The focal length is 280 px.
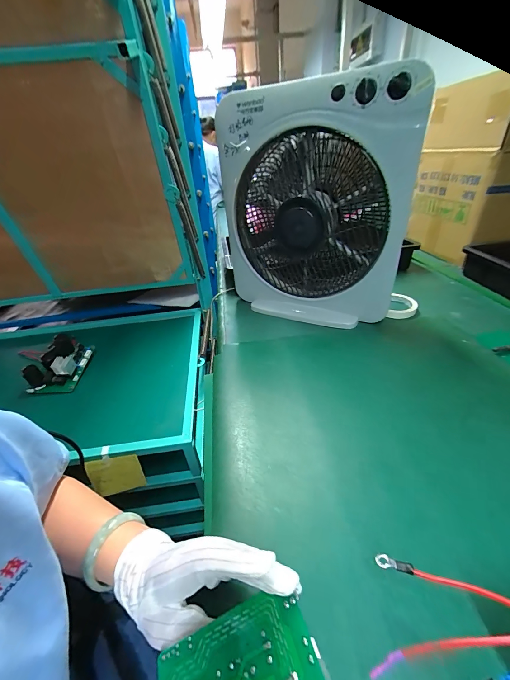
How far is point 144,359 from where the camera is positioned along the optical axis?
3.206 feet

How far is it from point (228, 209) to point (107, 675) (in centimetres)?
72.3

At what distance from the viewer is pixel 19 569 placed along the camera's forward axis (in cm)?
19.6

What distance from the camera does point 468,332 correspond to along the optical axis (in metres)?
0.57

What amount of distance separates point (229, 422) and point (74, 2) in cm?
70.3

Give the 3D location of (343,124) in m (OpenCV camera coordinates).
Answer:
(0.145, -0.352, 0.465)

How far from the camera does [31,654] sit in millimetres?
196

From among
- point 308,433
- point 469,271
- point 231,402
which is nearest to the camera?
point 308,433

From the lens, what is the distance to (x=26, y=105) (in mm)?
557

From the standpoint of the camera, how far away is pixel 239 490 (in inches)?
13.60

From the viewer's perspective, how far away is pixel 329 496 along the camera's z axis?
1.098 ft

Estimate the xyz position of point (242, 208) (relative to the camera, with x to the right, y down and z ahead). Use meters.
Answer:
(-0.028, -0.289, 0.627)

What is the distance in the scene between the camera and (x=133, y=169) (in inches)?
25.45

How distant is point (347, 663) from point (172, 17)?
107.4 cm

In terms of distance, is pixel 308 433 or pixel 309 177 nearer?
pixel 308 433

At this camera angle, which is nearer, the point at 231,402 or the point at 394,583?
the point at 394,583

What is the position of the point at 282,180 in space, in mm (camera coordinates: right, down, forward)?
(50, -289, 516)

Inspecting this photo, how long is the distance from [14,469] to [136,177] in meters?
0.65

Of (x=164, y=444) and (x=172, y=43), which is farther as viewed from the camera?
(x=172, y=43)

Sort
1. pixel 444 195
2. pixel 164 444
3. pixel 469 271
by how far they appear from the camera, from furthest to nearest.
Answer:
pixel 444 195, pixel 469 271, pixel 164 444

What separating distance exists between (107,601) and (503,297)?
92.6 cm

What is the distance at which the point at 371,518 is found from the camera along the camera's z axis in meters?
0.31

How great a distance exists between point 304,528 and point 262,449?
10.8cm
